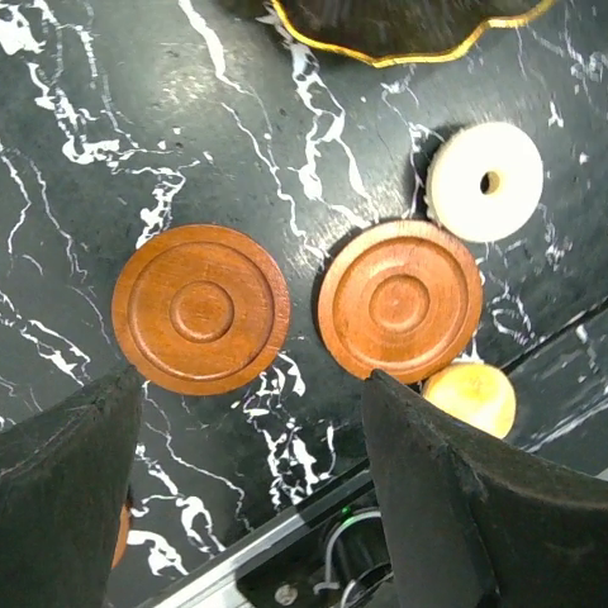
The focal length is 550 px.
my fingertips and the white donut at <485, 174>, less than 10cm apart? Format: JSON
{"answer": false}
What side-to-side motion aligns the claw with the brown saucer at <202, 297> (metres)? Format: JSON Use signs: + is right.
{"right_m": -0.032}
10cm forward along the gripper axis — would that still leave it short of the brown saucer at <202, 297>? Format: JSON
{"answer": true}
